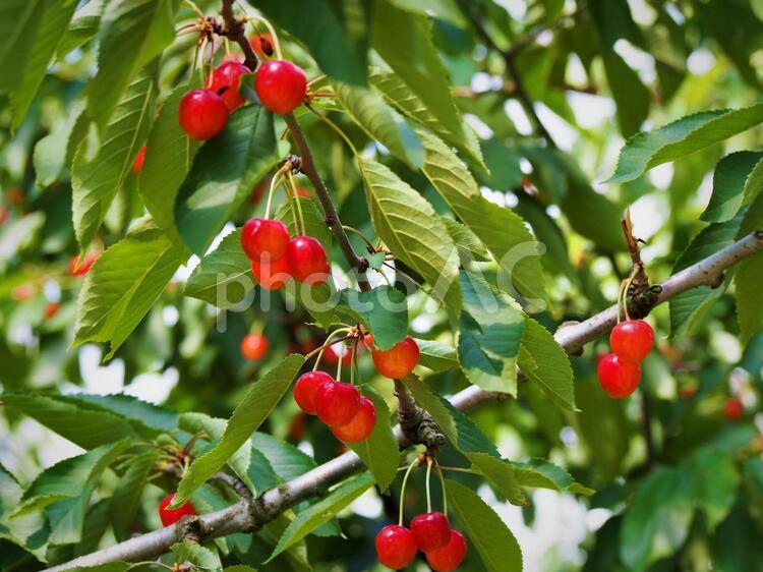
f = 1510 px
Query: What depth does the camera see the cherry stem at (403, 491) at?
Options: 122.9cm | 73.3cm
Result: 73.3cm
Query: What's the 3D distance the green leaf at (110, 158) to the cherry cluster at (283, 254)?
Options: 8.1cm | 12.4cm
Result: 8.1cm
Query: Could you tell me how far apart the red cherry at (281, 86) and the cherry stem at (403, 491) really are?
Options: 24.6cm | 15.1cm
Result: 24.6cm
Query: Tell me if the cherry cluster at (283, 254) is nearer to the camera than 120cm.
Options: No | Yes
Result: Yes
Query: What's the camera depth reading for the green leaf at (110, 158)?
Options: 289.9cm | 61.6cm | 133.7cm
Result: 61.6cm
